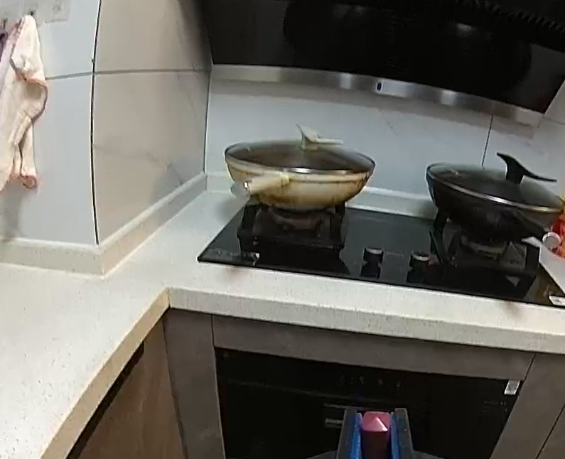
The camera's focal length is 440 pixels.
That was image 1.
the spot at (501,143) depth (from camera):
1114 millimeters
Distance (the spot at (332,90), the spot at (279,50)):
196 millimeters
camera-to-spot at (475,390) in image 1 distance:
726 millimeters
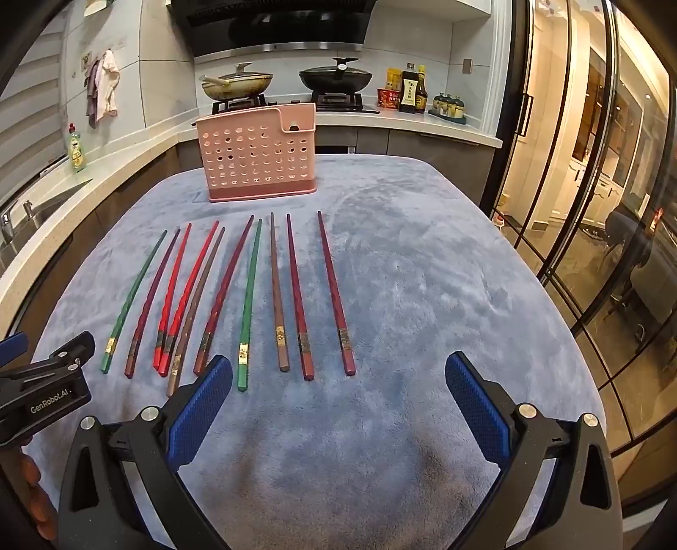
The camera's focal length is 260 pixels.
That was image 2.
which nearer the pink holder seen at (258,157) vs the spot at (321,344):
the spot at (321,344)
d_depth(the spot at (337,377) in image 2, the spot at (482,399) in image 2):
110 millimeters
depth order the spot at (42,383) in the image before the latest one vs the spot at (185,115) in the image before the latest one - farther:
the spot at (185,115) in the image before the latest one
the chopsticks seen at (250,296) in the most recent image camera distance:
240 millimeters
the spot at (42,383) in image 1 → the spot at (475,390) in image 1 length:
734 millimeters
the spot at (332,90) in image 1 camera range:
1160 millimeters
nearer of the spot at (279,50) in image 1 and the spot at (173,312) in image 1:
the spot at (173,312) in image 1
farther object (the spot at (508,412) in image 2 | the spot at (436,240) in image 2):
the spot at (436,240) in image 2
